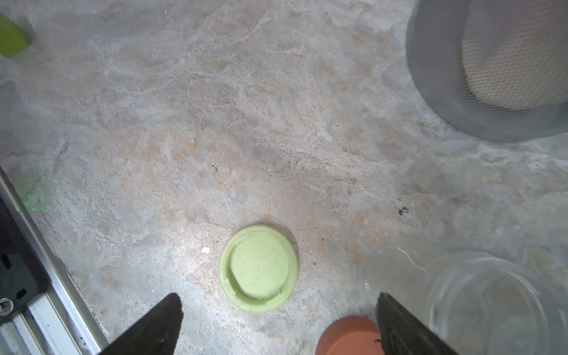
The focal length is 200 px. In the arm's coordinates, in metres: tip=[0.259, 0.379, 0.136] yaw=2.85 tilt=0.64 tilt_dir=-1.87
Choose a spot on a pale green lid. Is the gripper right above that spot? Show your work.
Pale green lid: at (258, 268)
Going straight down, the gripper lands at: (275, 261)
Error right in the picture ~ -0.017 m
Error up in the picture ~ -0.007 m
Picture right, in the arm's axes = (cos(yaw), sin(yaw)) = (cos(2.85), sin(2.85)) = (-0.958, 0.287)
Picture up, in the arm's axes = (-sin(yaw), cos(yaw)) = (-0.287, -0.958)
Move = error right * picture right + error up * picture up = -0.017 * (-0.958, 0.287) + (-0.007) * (-0.287, -0.958) = (0.018, 0.002) m
Target = tip + move = (0.259, 0.379) + (0.018, 0.002) = (0.277, 0.381) m
Length of the move = sqrt(0.018**2 + 0.002**2) = 0.018 m
Lined up (within 0.02 m)? 0.018 < 0.02, so yes
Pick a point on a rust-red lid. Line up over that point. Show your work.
Rust-red lid: at (347, 336)
Going straight down, the gripper lands at: (275, 261)
Error right in the picture ~ 0.071 m
Error up in the picture ~ -0.065 m
Picture right, in the arm's axes = (cos(yaw), sin(yaw)) = (cos(2.85), sin(2.85)) = (-0.958, 0.287)
Picture up, in the arm's axes = (-sin(yaw), cos(yaw)) = (-0.287, -0.958)
Move = error right * picture right + error up * picture up = 0.071 * (-0.958, 0.287) + (-0.065) * (-0.287, -0.958) = (-0.049, 0.083) m
Target = tip + move = (0.259, 0.379) + (-0.049, 0.083) = (0.210, 0.462) m
Length of the move = sqrt((-0.049)**2 + 0.083**2) = 0.096 m
Already lined up (within 0.02 m)? 0.096 >= 0.02, so no
